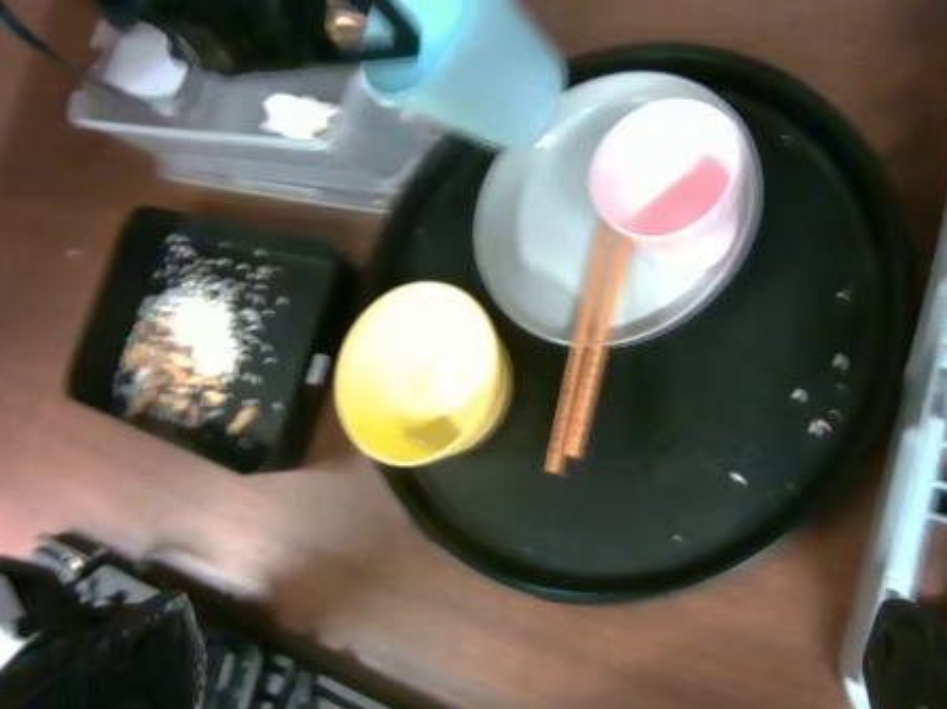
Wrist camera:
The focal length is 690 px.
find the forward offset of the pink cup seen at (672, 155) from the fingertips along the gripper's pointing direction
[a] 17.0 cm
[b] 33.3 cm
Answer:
b
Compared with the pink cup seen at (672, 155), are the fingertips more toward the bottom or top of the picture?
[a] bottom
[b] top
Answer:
a
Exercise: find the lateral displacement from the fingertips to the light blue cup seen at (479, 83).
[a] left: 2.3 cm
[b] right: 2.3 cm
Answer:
a
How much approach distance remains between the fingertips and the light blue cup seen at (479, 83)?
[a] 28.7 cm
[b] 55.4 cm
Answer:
a
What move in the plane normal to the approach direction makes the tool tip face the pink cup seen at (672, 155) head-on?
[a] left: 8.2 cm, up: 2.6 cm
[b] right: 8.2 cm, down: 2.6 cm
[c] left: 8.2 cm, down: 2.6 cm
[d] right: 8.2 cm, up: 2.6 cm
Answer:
d
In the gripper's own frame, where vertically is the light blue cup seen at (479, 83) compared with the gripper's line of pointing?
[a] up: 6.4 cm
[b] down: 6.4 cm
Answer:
a
